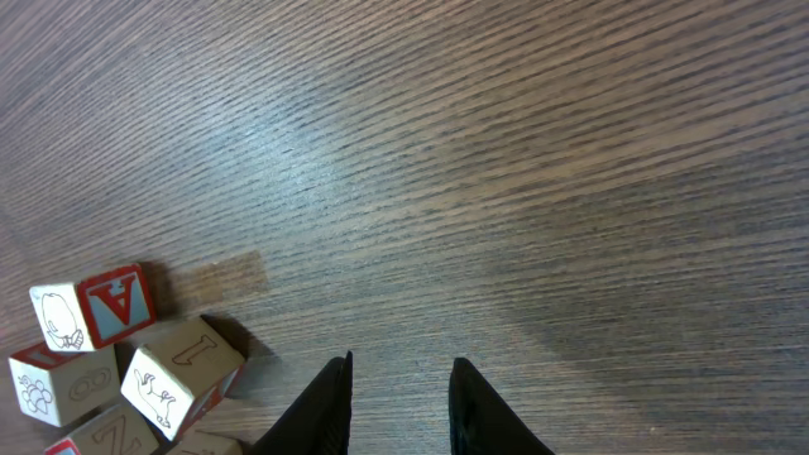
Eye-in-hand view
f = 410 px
Query: Is the pale letter cube at (183, 370) lost if only the left half of the frame is kept?
Result: No
Query: Is it false that the red-faced cube at (94, 310) sits left of the photo's centre?
Result: No
